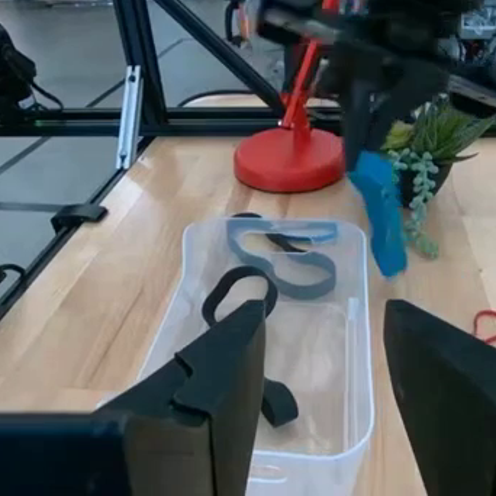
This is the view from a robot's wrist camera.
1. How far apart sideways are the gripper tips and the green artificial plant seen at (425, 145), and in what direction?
Approximately 13.7 centimeters right.
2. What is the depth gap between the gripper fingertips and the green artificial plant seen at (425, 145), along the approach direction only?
Close to 37.9 centimeters.
